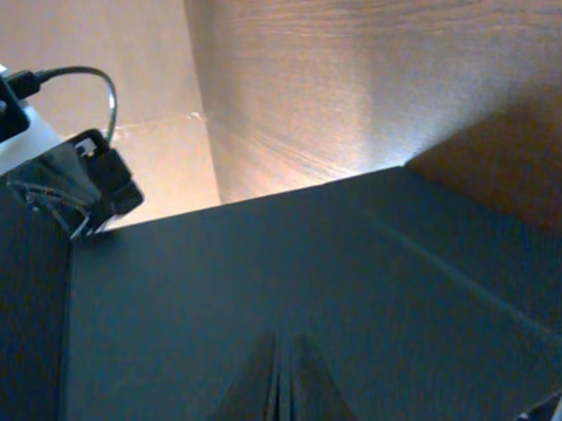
What's the as-the-crow-flies distance from the surface at x=554, y=283 to the surface at x=288, y=350?
Answer:
around 5.3 in
distance from camera to the surface at x=463, y=297?
Answer:
around 6.8 in
From the camera's point of view, which is nearer: the surface at x=554, y=283 or the surface at x=149, y=384?
Answer:
the surface at x=149, y=384
distance camera the surface at x=537, y=329
Answer:
around 6.0 in
Which sits further from the lens, the surface at x=223, y=68 or the surface at x=288, y=350?
Answer:
the surface at x=223, y=68
I want to know how far the surface at x=403, y=135 is from the camera.
Answer:
around 12.7 in
Give me the direct distance from the surface at x=403, y=135 to the surface at x=223, y=68.
Answer:
around 20.0 in
